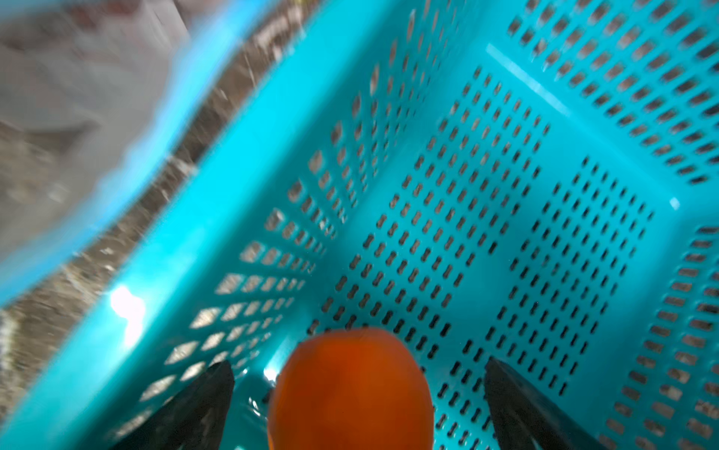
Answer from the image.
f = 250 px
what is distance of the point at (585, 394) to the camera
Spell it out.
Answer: Seventeen centimetres.
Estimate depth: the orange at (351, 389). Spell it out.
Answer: Nine centimetres.
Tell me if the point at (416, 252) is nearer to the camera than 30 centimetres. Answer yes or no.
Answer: Yes.
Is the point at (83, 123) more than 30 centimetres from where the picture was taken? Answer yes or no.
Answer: No.
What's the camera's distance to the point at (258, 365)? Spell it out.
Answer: Fifteen centimetres.
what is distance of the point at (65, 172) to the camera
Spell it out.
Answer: Fifteen centimetres.
